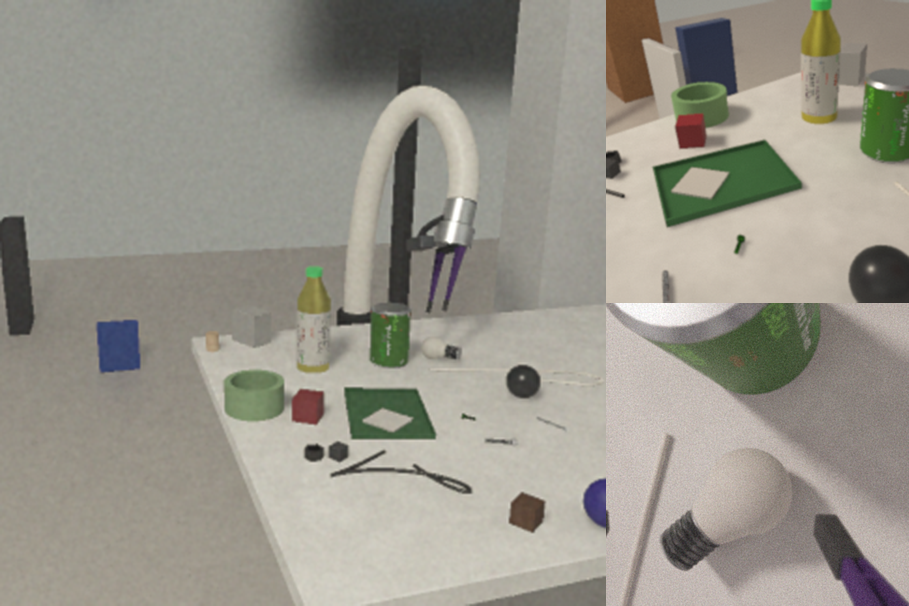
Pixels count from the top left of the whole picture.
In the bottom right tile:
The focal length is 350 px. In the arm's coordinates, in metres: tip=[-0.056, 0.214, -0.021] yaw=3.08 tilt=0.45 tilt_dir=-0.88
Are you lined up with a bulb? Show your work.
Bulb: pixel (730, 507)
Spot straight below the gripper: (746, 502)
Gap right in the image ≈ -0.008 m
Gap up in the image ≈ -0.003 m
Image right, in the arm's axes = (cos(yaw), sin(yaw)) = (cos(3.08), sin(3.08)) = (-0.998, 0.062)
Image up, in the arm's axes = (-sin(yaw), cos(yaw)) = (-0.062, -0.998)
Move = gap right × image right + gap up × image up = -0.008 × (-0.998, 0.062) + (-0.003) × (-0.062, -0.998) = (0.008, 0.002) m
Target = tip + move = (-0.056, 0.214) + (0.008, 0.002) = (-0.048, 0.216) m
Distance to move = √(0.008² + 0.002²) = 0.008 m
Lined up (within 0.02 m)? 0.008 < 0.02, so yes
